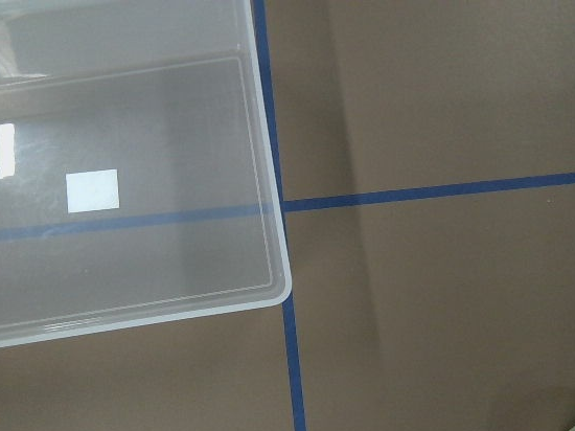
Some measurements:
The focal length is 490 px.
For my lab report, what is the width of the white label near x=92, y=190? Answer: 1.8in
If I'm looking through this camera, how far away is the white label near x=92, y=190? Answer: 17.0in
